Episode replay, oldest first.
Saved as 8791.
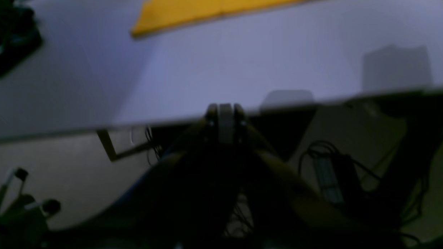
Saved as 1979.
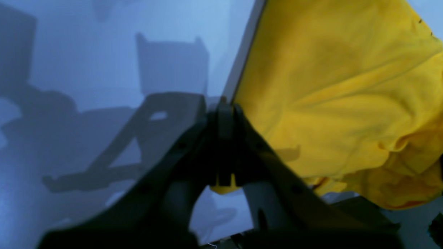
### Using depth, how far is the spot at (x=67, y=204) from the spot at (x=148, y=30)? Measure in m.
0.131

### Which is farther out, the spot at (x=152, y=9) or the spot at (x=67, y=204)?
spot at (x=67, y=204)

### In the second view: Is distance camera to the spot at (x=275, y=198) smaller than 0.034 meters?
No

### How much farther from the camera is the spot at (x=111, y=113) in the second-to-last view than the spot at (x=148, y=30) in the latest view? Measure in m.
0.107

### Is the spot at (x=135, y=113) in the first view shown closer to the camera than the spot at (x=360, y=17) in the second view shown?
No

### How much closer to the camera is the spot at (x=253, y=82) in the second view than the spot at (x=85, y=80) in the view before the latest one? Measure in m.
0.125

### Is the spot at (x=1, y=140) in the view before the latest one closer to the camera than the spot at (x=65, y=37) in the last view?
No

